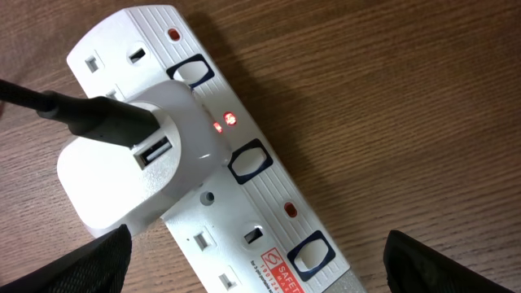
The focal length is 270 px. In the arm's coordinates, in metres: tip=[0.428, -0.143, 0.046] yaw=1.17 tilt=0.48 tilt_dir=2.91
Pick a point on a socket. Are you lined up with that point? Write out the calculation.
Socket: at (277, 220)
Spot straight below the gripper: (263, 222)
Offset right in the picture ≈ 0.006 m
Offset up in the picture ≈ 0.000 m
Picture right, in the arm's axes = (cos(yaw), sin(yaw)) = (cos(1.17), sin(1.17)) = (0.390, 0.921)
Picture up, in the arm's axes = (-sin(yaw), cos(yaw)) = (-0.921, 0.390)
Move = offset right · picture right + offset up · picture up = 0.006 · (0.390, 0.921) + 0.000 · (-0.921, 0.390) = (0.002, 0.006) m
Target = tip + move = (0.428, -0.143) + (0.002, 0.006) = (0.430, -0.137) m
Length of the move = √(0.002² + 0.006²) = 0.006 m
Lined up (within 0.02 m)? 0.006 < 0.02, so yes
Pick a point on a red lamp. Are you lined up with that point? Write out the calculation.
Red lamp: at (230, 120)
Spot straight below the gripper: (263, 222)
Offset right in the picture ≈ -0.018 m
Offset up in the picture ≈ 0.049 m
Picture right, in the arm's axes = (cos(yaw), sin(yaw)) = (cos(1.17), sin(1.17)) = (0.390, 0.921)
Picture up, in the arm's axes = (-sin(yaw), cos(yaw)) = (-0.921, 0.390)
Move = offset right · picture right + offset up · picture up = -0.018 · (0.390, 0.921) + 0.049 · (-0.921, 0.390) = (-0.052, 0.003) m
Target = tip + move = (0.428, -0.143) + (-0.052, 0.003) = (0.376, -0.140) m
Length of the move = √((-0.052)² + 0.003²) = 0.052 m
Lined up (within 0.02 m)? 0.052 ≥ 0.02, so no
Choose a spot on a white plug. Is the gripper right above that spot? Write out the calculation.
White plug: at (122, 179)
Spot straight below the gripper: (263, 222)
Offset right in the picture ≈ -0.052 m
Offset up in the picture ≈ 0.021 m
Picture right, in the arm's axes = (cos(yaw), sin(yaw)) = (cos(1.17), sin(1.17)) = (0.390, 0.921)
Picture up, in the arm's axes = (-sin(yaw), cos(yaw)) = (-0.921, 0.390)
Move = offset right · picture right + offset up · picture up = -0.052 · (0.390, 0.921) + 0.021 · (-0.921, 0.390) = (-0.040, -0.040) m
Target = tip + move = (0.428, -0.143) + (-0.040, -0.040) = (0.388, -0.183) m
Length of the move = √((-0.040)² + (-0.040)²) = 0.057 m
Lined up (within 0.02 m)? 0.057 ≥ 0.02, so no
